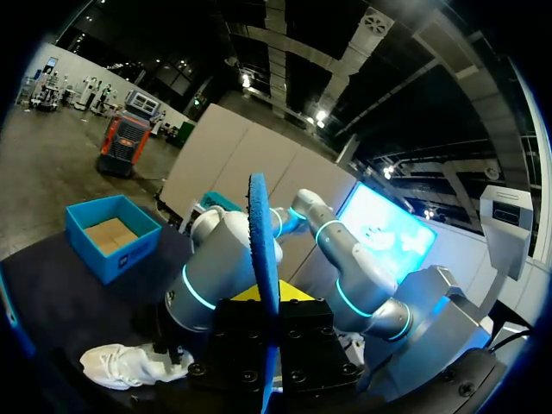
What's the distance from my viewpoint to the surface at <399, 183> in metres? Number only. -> 5.94
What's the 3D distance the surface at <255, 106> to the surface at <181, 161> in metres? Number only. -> 6.01
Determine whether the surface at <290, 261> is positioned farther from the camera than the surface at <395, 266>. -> Yes
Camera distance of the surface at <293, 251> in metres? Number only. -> 2.20
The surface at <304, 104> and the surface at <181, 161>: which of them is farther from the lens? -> surface at <304, 104>
